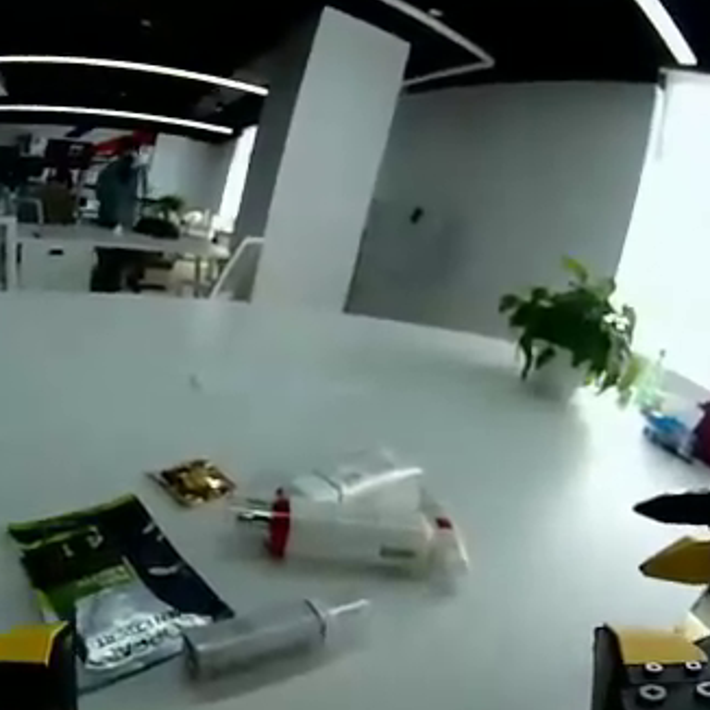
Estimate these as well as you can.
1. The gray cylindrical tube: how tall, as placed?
Its top is 2.8 centimetres up.
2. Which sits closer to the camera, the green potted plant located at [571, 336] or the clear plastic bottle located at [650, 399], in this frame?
The green potted plant is closer.
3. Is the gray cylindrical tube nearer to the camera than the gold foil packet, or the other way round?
The gray cylindrical tube is the nearer one.
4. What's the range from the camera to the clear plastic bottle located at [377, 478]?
About 46.5 centimetres.
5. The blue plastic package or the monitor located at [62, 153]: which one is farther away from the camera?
Farther: the monitor
